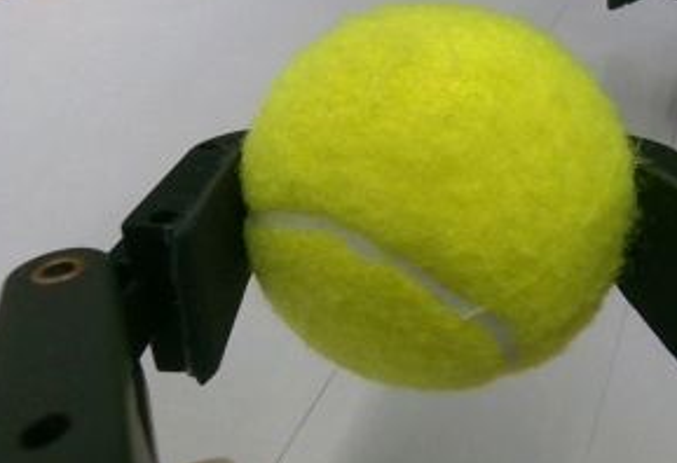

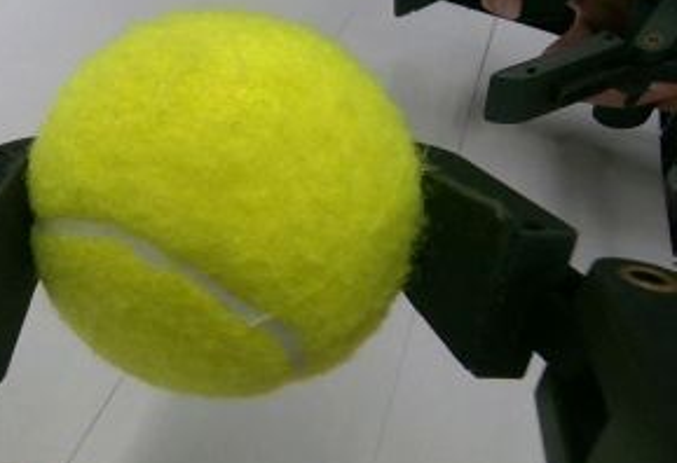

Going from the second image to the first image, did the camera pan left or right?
left
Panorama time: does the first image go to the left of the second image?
yes
